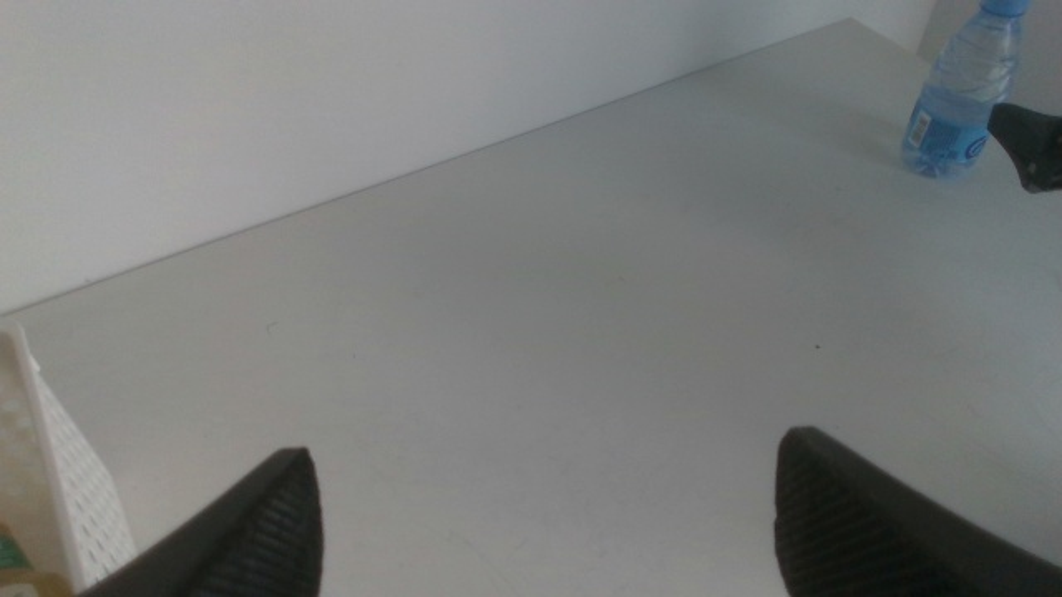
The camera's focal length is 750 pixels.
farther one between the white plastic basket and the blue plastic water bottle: blue plastic water bottle
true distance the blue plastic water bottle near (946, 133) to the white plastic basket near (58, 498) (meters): 0.68
